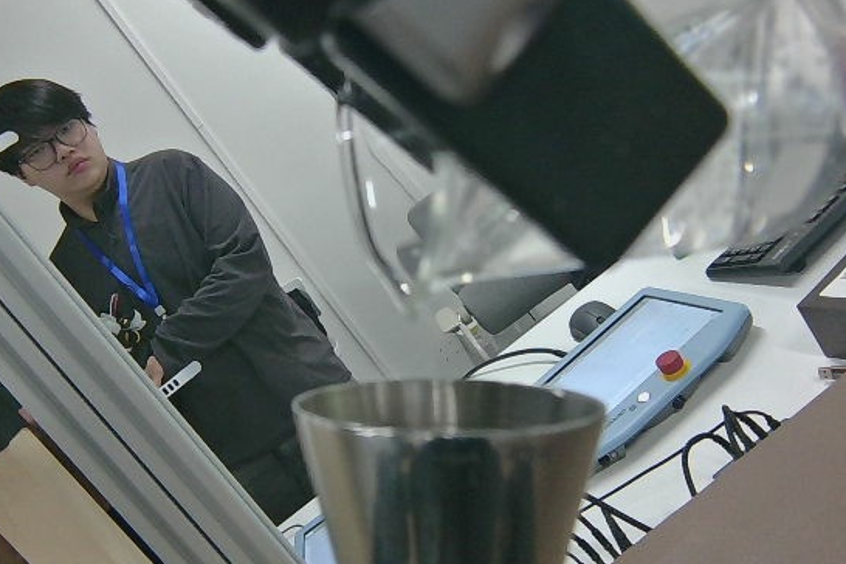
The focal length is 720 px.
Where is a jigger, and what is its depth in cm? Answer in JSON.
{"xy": [448, 482], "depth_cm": 19.8}
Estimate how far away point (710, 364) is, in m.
0.81
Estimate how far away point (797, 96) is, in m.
0.17
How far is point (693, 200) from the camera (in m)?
0.19
